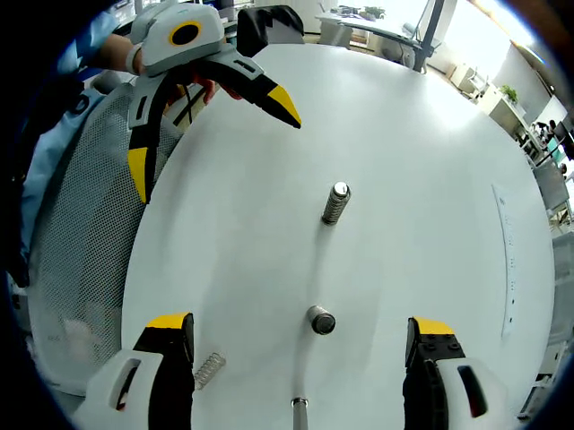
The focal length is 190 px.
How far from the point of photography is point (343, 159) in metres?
0.22

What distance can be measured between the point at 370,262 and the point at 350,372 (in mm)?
115

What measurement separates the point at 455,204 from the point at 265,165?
26.6 centimetres

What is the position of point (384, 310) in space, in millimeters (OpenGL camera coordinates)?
(87, -81, -160)

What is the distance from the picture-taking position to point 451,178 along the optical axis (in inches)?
8.43

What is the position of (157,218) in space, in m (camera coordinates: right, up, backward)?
(-0.172, 0.013, -0.191)

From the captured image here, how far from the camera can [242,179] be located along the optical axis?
0.21 m

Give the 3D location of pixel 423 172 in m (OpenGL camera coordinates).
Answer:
(0.179, 0.079, -0.214)

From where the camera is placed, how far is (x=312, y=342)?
15.2 centimetres

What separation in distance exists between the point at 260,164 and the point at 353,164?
0.367 ft

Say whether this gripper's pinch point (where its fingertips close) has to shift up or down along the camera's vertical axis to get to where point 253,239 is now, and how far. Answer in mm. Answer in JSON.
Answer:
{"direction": "up", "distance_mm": 51}

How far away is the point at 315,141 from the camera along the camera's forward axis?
0.739ft

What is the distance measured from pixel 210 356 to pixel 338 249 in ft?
0.56

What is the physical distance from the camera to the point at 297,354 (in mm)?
148

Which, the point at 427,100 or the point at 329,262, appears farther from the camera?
the point at 427,100

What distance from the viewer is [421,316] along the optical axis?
156 millimetres

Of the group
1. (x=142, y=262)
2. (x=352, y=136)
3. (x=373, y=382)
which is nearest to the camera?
(x=373, y=382)

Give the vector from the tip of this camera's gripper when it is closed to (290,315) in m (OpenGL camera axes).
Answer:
(-0.009, -0.018, -0.035)

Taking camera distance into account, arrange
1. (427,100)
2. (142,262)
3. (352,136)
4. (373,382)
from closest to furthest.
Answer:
(373,382), (142,262), (352,136), (427,100)

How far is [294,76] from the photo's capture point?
0.952 feet

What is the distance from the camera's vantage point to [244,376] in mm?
139

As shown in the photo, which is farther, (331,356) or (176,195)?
(176,195)

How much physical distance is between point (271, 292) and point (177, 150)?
9.53 inches

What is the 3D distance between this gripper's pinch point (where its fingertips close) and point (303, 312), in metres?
0.04

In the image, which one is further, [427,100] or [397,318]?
[427,100]

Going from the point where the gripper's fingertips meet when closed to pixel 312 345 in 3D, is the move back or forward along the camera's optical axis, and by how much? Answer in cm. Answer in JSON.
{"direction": "forward", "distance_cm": 2.6}

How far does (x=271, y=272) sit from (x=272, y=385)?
0.12 metres
